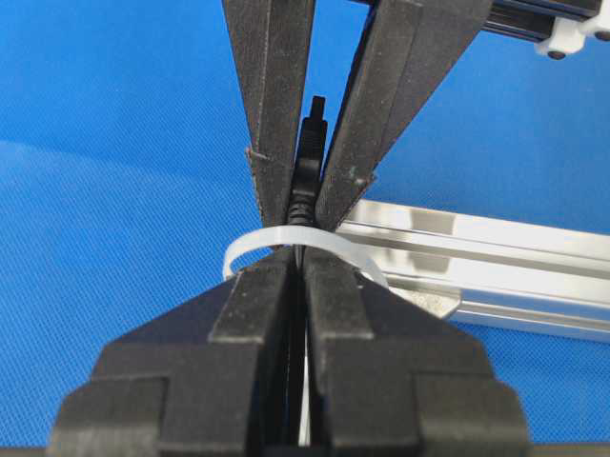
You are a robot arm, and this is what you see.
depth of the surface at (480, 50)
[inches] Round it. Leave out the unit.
11
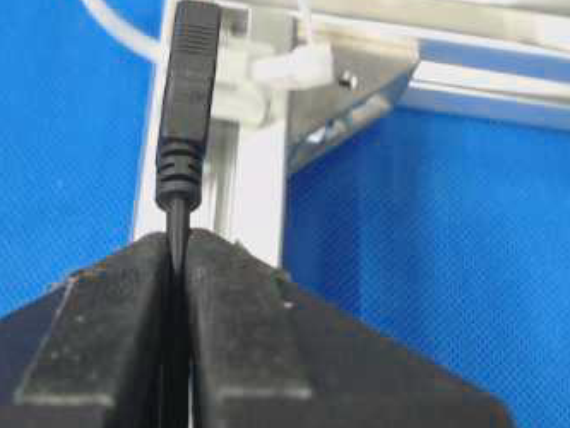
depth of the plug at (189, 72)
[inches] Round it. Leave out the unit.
7
